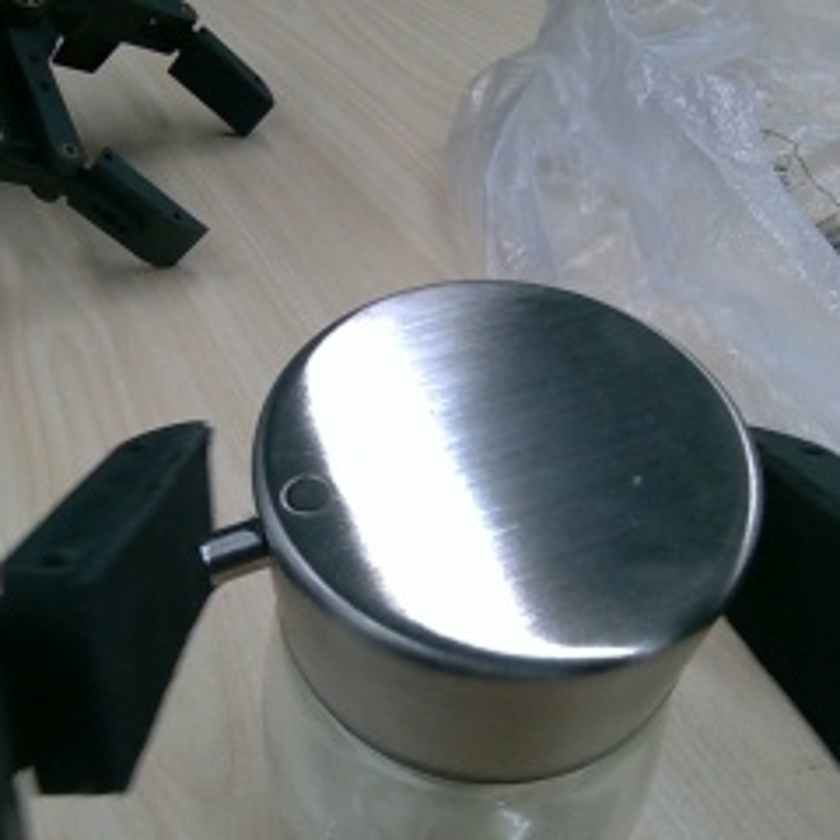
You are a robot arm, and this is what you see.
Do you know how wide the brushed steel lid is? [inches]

About 1.6 in across.

